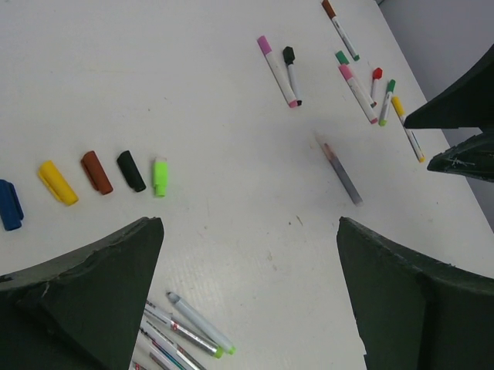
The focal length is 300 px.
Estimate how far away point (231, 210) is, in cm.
34.0
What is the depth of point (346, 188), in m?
0.443
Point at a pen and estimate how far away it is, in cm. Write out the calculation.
Pixel: (179, 302)
Edge pixels: (167, 293), (234, 352)
Apparent size = sqrt((234 - 167)**2 + (352 - 293)**2) = 89 px
True size ~ 8.3 cm
Distance = focal length * true size / apparent size = 300 * 8.3 / 89 = 28.0 cm
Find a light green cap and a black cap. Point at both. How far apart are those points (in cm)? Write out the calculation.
Light green cap: pixel (160, 169), depth ~ 30.3 cm
Black cap: pixel (126, 162), depth ~ 29.1 cm
Offset in the image plane ~ 3.0 cm
Depth offset = 30.3 - 29.1 = 1.2 cm
Total distance = sqrt(offset in the image plane**2 + depth offset**2) = sqrt(3.0**2 + 1.2**2) = 3.2 cm
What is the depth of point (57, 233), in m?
0.251
